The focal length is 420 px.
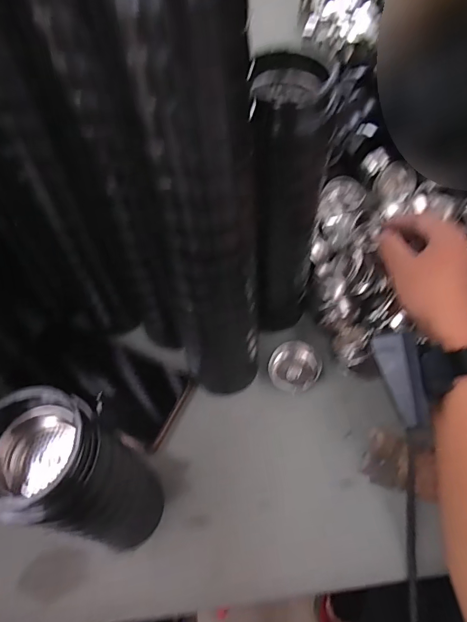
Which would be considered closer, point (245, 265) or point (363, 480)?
point (245, 265)

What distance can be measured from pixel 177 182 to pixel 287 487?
25.6cm

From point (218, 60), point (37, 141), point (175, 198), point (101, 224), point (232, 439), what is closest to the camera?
point (218, 60)

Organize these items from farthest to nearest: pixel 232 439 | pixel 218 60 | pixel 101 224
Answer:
pixel 232 439 → pixel 101 224 → pixel 218 60

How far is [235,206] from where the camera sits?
23.7cm

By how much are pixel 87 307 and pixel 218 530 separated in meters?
0.229

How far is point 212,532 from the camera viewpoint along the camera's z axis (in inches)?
13.04

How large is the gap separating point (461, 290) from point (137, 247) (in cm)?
25.0

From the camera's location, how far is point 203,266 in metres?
0.262

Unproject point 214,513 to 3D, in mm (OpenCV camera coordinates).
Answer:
(-15, 162, 337)

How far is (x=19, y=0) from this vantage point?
19.4cm

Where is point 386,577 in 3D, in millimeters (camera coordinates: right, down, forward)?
(110, 191, 302)

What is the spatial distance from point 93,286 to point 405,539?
32.6 centimetres

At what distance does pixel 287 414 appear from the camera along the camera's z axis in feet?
1.216

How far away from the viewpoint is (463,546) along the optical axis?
27.5 centimetres

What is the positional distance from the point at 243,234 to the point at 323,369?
18.1cm

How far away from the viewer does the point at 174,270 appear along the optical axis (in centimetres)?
26.7

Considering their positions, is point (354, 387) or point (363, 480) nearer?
point (363, 480)

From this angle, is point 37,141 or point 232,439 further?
point 232,439

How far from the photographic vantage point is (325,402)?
0.371 meters

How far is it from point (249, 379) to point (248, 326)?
0.237 feet

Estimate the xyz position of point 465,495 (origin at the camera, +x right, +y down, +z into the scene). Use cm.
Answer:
(15.4, 12.3, 28.0)

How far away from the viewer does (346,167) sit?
0.502m
